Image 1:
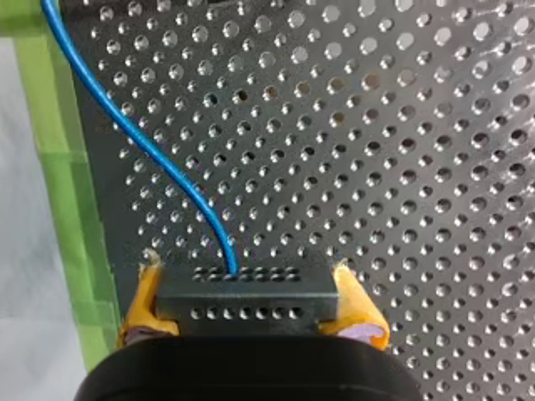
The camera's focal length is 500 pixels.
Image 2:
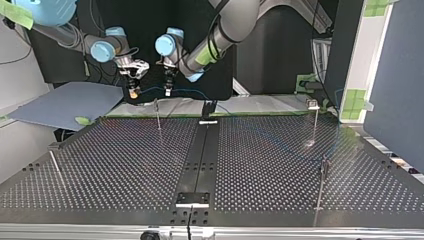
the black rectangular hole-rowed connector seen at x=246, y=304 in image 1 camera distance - 0.110 meters
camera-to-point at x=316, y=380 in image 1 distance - 0.077 meters
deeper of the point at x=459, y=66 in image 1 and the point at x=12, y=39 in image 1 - the point at x=12, y=39 in image 1
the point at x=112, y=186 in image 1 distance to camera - 0.364 meters
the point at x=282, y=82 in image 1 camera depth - 0.314 meters
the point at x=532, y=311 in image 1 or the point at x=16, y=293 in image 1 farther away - the point at x=16, y=293 in image 1
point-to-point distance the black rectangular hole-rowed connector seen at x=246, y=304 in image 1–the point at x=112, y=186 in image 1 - 0.278 meters
